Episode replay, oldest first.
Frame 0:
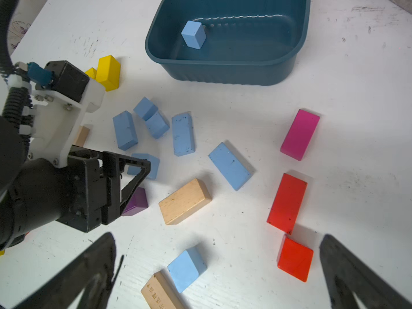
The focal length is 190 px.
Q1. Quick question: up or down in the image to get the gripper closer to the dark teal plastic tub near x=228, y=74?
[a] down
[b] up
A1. [b] up

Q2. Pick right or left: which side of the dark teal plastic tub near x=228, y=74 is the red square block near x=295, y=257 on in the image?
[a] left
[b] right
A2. [b] right

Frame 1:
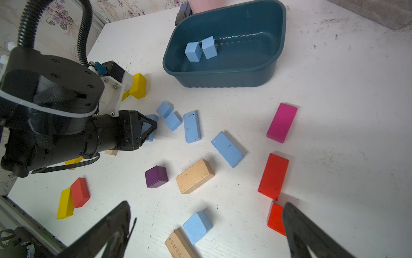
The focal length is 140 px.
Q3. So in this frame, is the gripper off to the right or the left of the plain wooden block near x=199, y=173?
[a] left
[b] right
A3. [b] right

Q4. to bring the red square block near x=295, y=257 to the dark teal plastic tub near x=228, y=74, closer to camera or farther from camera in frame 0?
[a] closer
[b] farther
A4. [b] farther

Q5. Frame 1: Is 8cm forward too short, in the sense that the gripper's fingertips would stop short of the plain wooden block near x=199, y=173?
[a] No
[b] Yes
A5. [b] Yes

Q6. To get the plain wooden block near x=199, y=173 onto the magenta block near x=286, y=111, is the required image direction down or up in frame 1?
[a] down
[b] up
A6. [b] up

